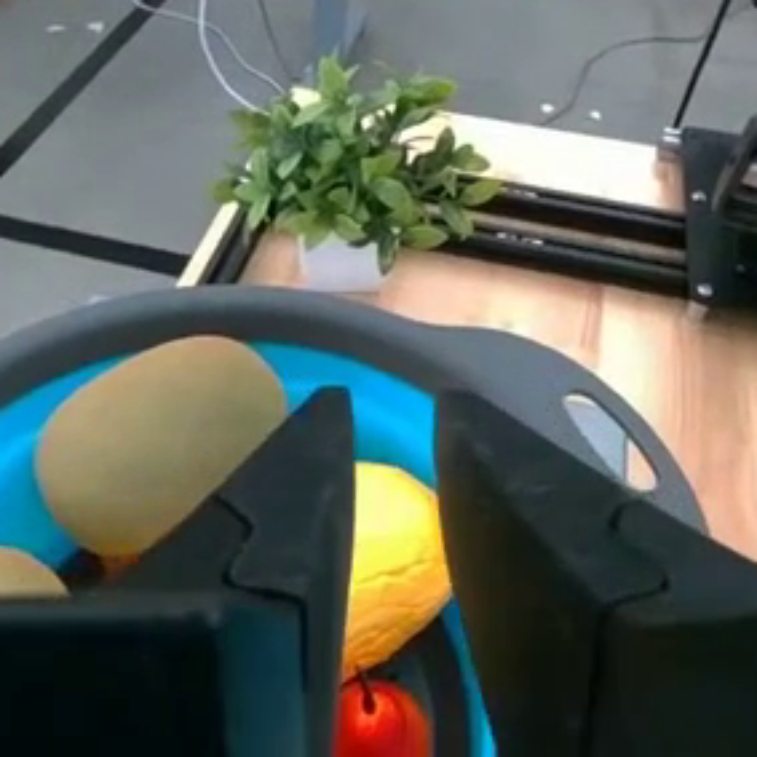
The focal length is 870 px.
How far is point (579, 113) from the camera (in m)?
2.387
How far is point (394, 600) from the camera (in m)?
0.225
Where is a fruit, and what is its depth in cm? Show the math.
Location: (402, 587)
Edges: (395, 654), (407, 476)
Apparent span = √((407 - 395)² + (654 - 476)²) = 178 px
Actual span ≈ 4.7 cm
Distance from the camera = focal length × actual span / apparent span = 870 × 4.7 / 178 = 23.0 cm
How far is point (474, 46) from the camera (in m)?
2.635
